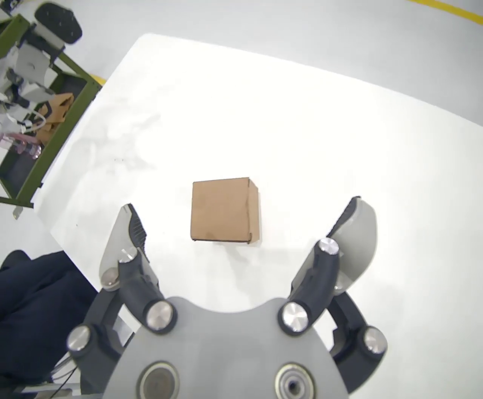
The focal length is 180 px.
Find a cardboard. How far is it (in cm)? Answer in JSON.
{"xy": [223, 207], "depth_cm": 23.3}
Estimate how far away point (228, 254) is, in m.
0.300
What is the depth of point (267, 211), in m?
0.299
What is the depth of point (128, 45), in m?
1.408
